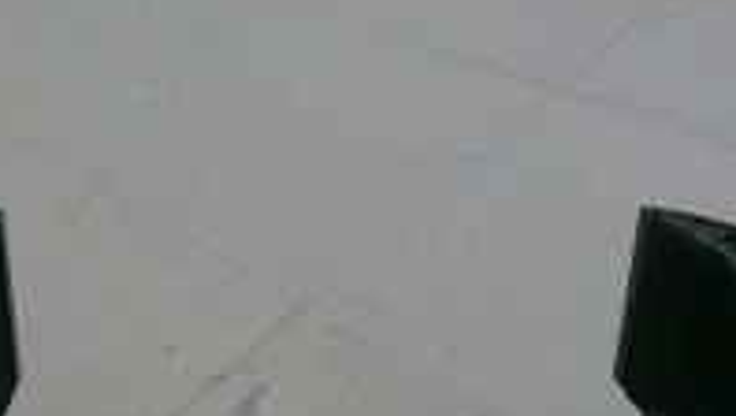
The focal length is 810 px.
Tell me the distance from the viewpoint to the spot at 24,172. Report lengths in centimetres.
24.0 cm

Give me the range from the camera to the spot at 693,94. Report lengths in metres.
0.282 m

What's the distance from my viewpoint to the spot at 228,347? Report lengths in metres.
0.185 m

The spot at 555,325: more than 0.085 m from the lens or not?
Yep

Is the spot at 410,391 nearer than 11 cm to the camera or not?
Nope

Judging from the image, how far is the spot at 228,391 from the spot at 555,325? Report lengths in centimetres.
7.7 cm

